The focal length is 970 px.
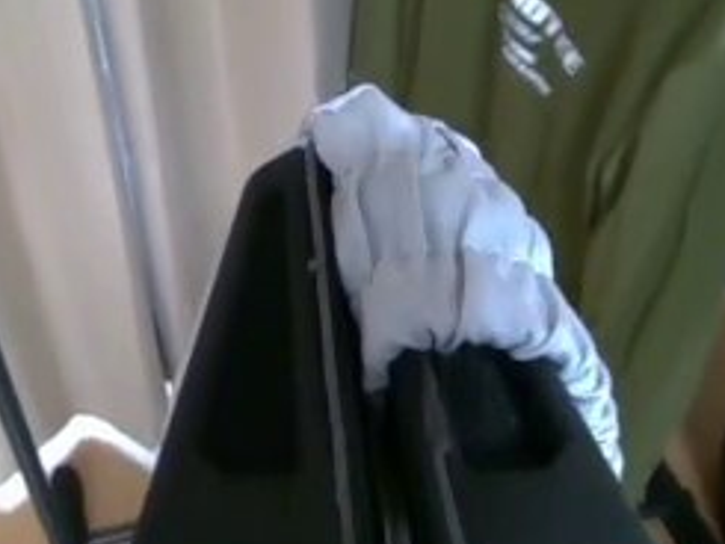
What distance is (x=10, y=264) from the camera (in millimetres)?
1073

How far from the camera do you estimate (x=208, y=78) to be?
981mm

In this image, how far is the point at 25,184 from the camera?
99.9 cm

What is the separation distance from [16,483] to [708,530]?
89.5 centimetres

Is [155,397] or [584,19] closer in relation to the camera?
[584,19]

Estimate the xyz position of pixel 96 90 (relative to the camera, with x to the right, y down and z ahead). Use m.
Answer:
(-0.249, -0.170, 0.871)

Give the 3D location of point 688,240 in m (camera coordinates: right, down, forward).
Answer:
(0.202, -0.021, 0.629)

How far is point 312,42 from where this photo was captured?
0.93 meters

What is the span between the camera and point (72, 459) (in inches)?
52.68

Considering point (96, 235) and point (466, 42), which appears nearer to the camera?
point (466, 42)

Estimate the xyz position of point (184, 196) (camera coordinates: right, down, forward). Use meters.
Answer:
(-0.196, -0.084, 1.034)

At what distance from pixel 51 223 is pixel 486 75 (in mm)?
518

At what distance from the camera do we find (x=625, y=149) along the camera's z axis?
2.073 feet

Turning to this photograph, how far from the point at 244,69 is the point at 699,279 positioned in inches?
20.42

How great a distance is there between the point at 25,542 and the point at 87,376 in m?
0.24

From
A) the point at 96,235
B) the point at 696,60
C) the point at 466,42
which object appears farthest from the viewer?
the point at 96,235

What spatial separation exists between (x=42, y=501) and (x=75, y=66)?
1.441 feet

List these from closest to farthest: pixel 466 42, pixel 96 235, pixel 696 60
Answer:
1. pixel 696 60
2. pixel 466 42
3. pixel 96 235

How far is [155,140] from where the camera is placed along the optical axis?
0.94 meters

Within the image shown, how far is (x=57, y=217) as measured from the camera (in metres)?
1.02

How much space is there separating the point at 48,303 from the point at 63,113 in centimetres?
32.1

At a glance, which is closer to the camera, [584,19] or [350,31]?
[584,19]

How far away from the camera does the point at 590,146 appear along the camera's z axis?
692 mm
